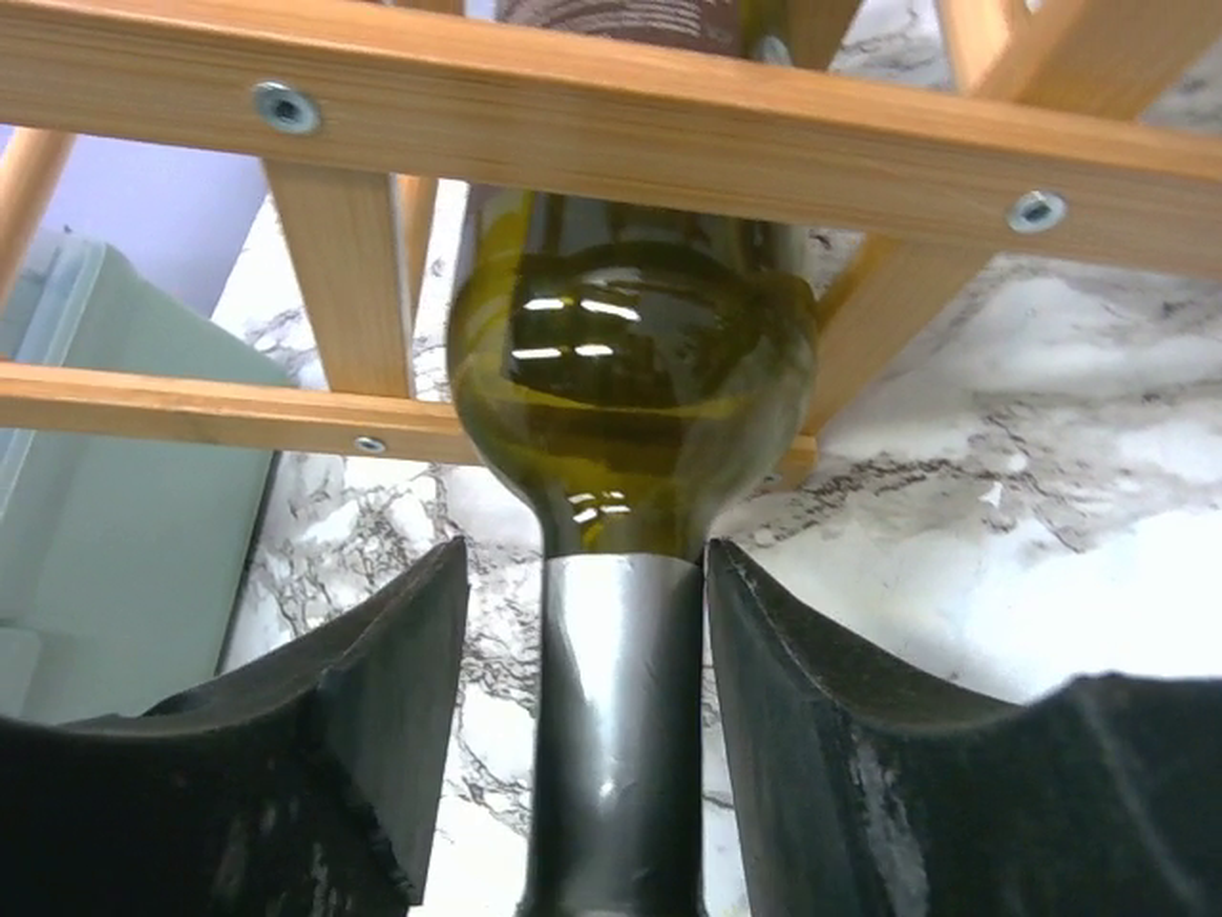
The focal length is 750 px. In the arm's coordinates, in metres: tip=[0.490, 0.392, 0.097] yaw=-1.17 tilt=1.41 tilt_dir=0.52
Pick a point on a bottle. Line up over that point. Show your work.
Bottle: pixel (631, 344)
Where the gripper would land: (587, 562)
Gap right in the image ≈ 0.033 m
Gap up in the image ≈ 0.020 m
Image right, in the arm's axes = (cos(yaw), sin(yaw)) = (cos(-1.17), sin(-1.17)) = (0.390, -0.921)
Image up, in the arm's axes = (-sin(yaw), cos(yaw)) = (0.921, 0.390)
Move = gap right * image right + gap up * image up = 0.033 * (0.390, -0.921) + 0.020 * (0.921, 0.390) = (0.031, -0.023) m
New position = tip + move = (0.490, 0.392) + (0.031, -0.023) = (0.521, 0.369) m
Distance to move = sqrt(0.031^2 + (-0.023)^2) = 0.039 m
Lined up before moving (within 0.02 m)? 0.039 >= 0.02, so no
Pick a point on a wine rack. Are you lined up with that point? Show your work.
Wine rack: pixel (358, 100)
Where the gripper would land: (587, 562)
Gap right in the image ≈ 0.026 m (measured parallel to the ground, though from here the point appears left of the landing spot)
Gap up in the image ≈ 0.030 m
Image right, in the arm's axes = (cos(yaw), sin(yaw)) = (cos(-1.17), sin(-1.17)) = (0.390, -0.921)
Image up, in the arm's axes = (-sin(yaw), cos(yaw)) = (0.921, 0.390)
Move = gap right * image right + gap up * image up = 0.026 * (0.390, -0.921) + 0.030 * (0.921, 0.390) = (0.038, -0.012) m
New position = tip + move = (0.490, 0.392) + (0.038, -0.012) = (0.528, 0.380) m
Distance to move = sqrt(0.038^2 + (-0.012)^2) = 0.040 m
Lined up (within 0.02 m)? 0.040 >= 0.02, so no
